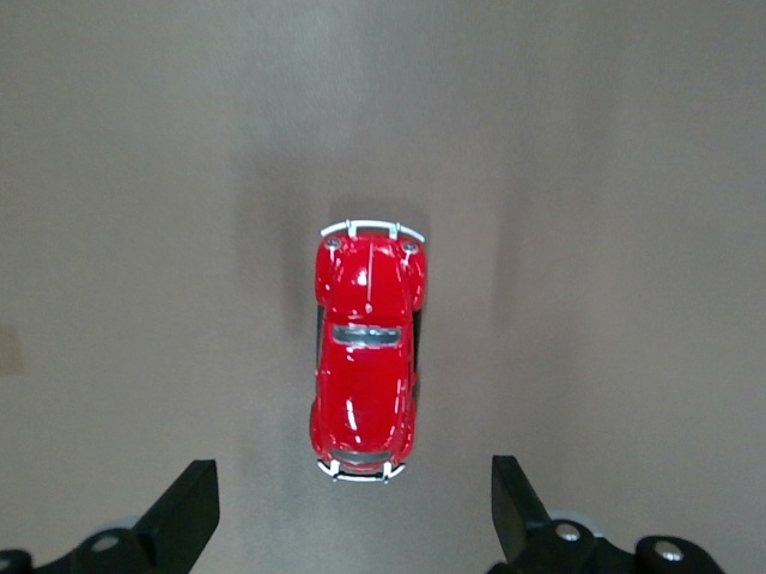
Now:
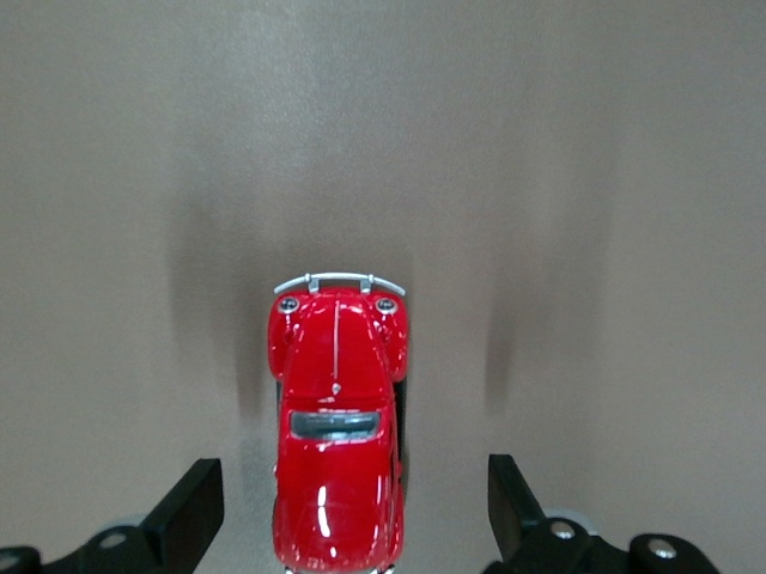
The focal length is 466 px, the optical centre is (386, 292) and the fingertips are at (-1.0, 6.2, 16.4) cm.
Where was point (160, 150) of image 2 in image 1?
[233, 118]
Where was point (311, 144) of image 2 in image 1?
[354, 118]
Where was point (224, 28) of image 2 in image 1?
[289, 22]
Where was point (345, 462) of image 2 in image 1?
[373, 364]
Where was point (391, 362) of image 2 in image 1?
[412, 294]
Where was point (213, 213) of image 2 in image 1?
[273, 171]
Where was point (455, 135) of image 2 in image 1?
[470, 115]
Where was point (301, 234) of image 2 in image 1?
[342, 190]
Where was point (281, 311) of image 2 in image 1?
[327, 247]
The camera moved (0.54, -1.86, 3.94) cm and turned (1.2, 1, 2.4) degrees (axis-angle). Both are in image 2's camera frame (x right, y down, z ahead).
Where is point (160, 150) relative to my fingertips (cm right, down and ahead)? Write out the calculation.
Match in image 1: (233, 118)
Lens distortion: small
Corrected for the turn = (233, 118) rotated by (-1.2, -1, -2.4) degrees = (218, 135)
Shift in x = 218 − 160 = 58 px
Pixels from centre = 218 − 386 = -168 px
Depth = (focal length × move right − pixels from centre × move ahead) / shift = (466 × 0.54 − (-168) × 3.94) / 58 = (251.64 − (-661.92)) / 58 = 913.56 / 58 = 15.8 cm
Right of the camera = (x − centre x) × depth / focal length = (160 − 386) × 15.8 / 466 = -7.7 cm
Down from the camera = (y − centre y) × depth / focal length = (150 − 292) × 15.8 / 466 = -4.8 cm
Offset = (right, down, depth) − fingertips = (-7.7, -4.8, 15.8) − (-1.0, 6.2, 16.4) = (-6.7, -11.0, -0.6) cm
Between the fingers? no
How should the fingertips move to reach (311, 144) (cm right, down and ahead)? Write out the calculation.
Match in image 1: (354, 118)
Lens distortion: small
Corrected for the turn = (354, 118) rotated by (-1.2, -1, -2.4) degrees = (339, 130)
Shift in x = 339 − 311 = 28 px
Pixels from centre = 339 − 386 = -47 px
Depth = (focal length × move right − pixels from centre × move ahead) / shift = (466 × 0.54 − (-47) × 3.94) / 28 = (251.64 − (-185.18)) / 28 = 436.82 / 28 = 15.6 cm
Right of the camera = (x − centre x) × depth / focal length = (311 − 386) × 15.6 / 466 = -2.5 cm
Down from the camera = (y − centre y) × depth / focal length = (144 − 292) × 15.6 / 466 = -5.0 cm
Offset = (right, down, depth) − fingertips = (-2.5, -5.0, 15.6) − (-1.0, 6.2, 16.4) = (-1.5, -11.2, -0.8) cm
Between the fingers? no
